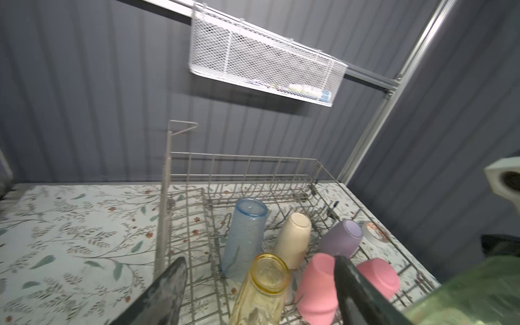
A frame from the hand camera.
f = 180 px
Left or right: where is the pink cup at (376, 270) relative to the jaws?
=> right
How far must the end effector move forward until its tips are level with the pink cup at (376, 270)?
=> around 17.3cm
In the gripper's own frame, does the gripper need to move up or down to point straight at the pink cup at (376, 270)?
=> down
